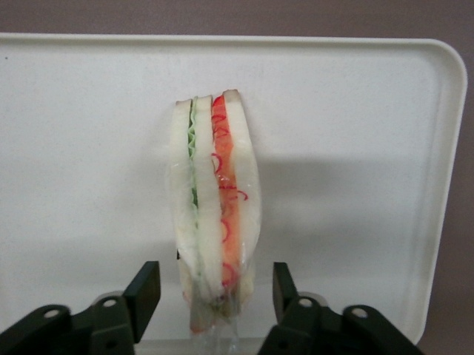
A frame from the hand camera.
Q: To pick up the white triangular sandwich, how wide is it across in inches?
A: 2in
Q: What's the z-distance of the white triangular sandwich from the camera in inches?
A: 6in
